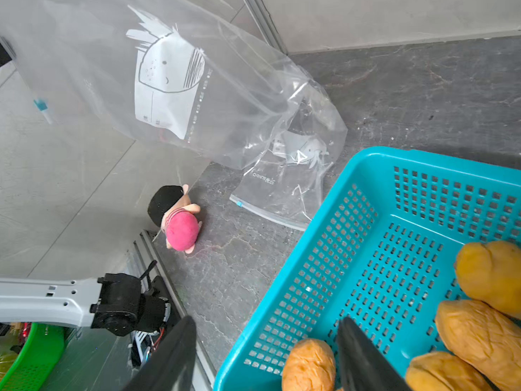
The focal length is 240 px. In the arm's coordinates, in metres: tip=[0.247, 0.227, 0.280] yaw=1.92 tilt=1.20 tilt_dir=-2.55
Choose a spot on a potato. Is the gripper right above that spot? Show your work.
Potato: at (476, 331)
Going straight down, the gripper lands at: (388, 371)
Gap right in the picture: about 0.090 m
Gap up in the picture: about 0.022 m
Picture right, in the arm's axes = (cos(yaw), sin(yaw)) = (cos(1.92), sin(1.92)) = (-0.342, 0.940)
Picture up, in the arm's axes = (-sin(yaw), cos(yaw)) = (-0.940, -0.342)
Move = gap right * picture right + gap up * picture up = 0.090 * (-0.342, 0.940) + 0.022 * (-0.940, -0.342) = (-0.051, 0.077) m
Goal = tip + move = (0.247, 0.227) + (-0.051, 0.077) = (0.196, 0.304) m
Distance to move = sqrt((-0.051)^2 + 0.077^2) = 0.092 m
Lined up (within 0.02 m)? 0.092 >= 0.02, so no
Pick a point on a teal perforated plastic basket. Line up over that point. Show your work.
Teal perforated plastic basket: at (410, 204)
Going straight down, the gripper lands at: (388, 371)
Gap right in the picture: about 0.080 m
Gap up in the picture: about 0.165 m
Picture right, in the arm's axes = (cos(yaw), sin(yaw)) = (cos(1.92), sin(1.92)) = (-0.342, 0.940)
Picture up, in the arm's axes = (-sin(yaw), cos(yaw)) = (-0.940, -0.342)
Move = gap right * picture right + gap up * picture up = 0.080 * (-0.342, 0.940) + 0.165 * (-0.940, -0.342) = (-0.182, 0.019) m
Goal = tip + move = (0.247, 0.227) + (-0.182, 0.019) = (0.065, 0.246) m
Distance to move = sqrt((-0.182)^2 + 0.019^2) = 0.183 m
Lined up already (within 0.02 m)? 0.183 >= 0.02, so no
